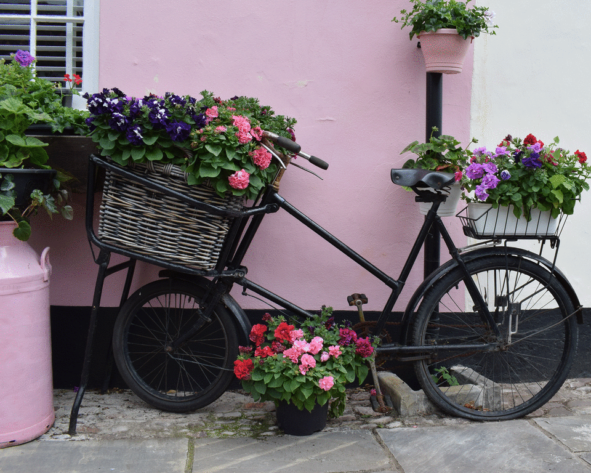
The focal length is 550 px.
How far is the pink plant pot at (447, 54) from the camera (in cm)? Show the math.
Endpoints: (417, 37), (471, 37)
Real span: about 30.5 cm
Span in the image = 471 - 417 = 54 px
Depth = focal length * real span / span in the image = 550 * 30.5 / 54 = 310.6 cm
